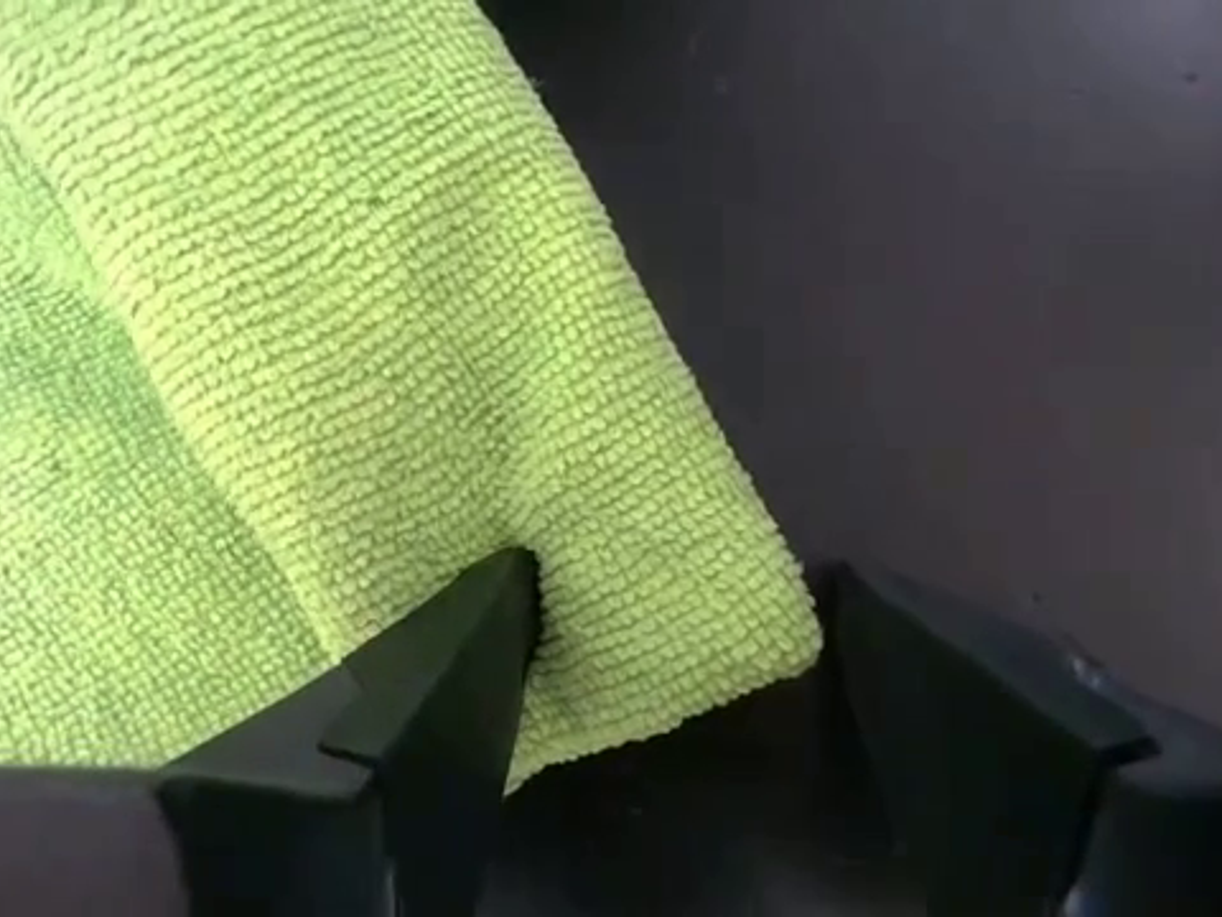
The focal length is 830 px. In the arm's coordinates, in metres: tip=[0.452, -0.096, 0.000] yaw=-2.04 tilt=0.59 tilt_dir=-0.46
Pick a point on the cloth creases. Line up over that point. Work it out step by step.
Cloth creases: at (507, 480)
Where the gripper would land: (683, 610)
Offset right in the image ≈ -0.022 m
Offset up in the image ≈ 0.015 m
Image right, in the arm's axes = (cos(yaw), sin(yaw)) = (cos(-2.04), sin(-2.04)) = (-0.452, -0.892)
Image up, in the arm's axes = (-sin(yaw), cos(yaw)) = (0.892, -0.452)
Move = offset right × image right + offset up × image up = -0.022 × (-0.452, -0.892) + 0.015 × (0.892, -0.452) = (0.023, 0.013) m
Goal = tip + move = (0.452, -0.096) + (0.023, 0.013) = (0.475, -0.083) m
Length of the move = √(0.023² + 0.013²) = 0.026 m
Already lined up (within 0.02 m)? 0.026 ≥ 0.02, so no
